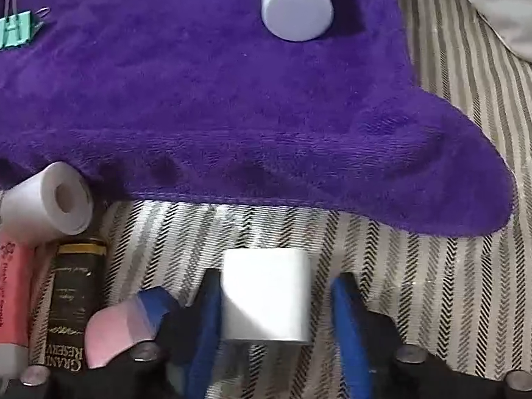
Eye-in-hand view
If someone dragged the small white cylinder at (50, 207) to the teal binder clip, would that drag bring the object closer to the camera or farther from it?
A. farther B. closer
A
In camera-relative terms, what left/right, up/down and forward/back movement carries the white charger at (266, 284) to the position of the small white cylinder at (50, 207)?
A. right 8.1 cm, then down 2.1 cm, then forward 1.3 cm B. right 8.1 cm, then up 2.1 cm, then forward 1.3 cm C. left 8.1 cm, then up 2.1 cm, then forward 1.3 cm D. left 8.1 cm, then down 2.1 cm, then forward 1.3 cm
C
Assuming the teal binder clip stays put, should the white charger be carried down or up in the picture to reach it?
A. down B. up
B
Given that the white charger won't move, must the teal binder clip go left or right to reach it?
A. left B. right
B
I'm curious, is the white charger wider than 1 cm?
A. Yes B. No
A
